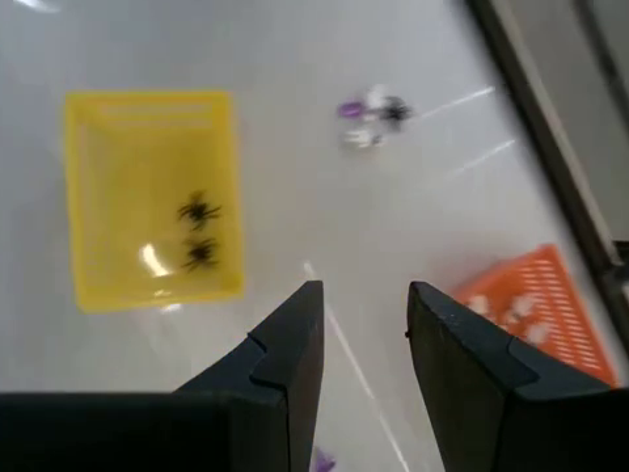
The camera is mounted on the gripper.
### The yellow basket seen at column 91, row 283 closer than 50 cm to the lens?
Yep.

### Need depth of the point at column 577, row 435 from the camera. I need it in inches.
1.8

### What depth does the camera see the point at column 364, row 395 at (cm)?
38.5

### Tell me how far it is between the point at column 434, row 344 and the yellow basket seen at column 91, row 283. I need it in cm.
28.6

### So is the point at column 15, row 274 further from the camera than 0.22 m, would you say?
Yep.

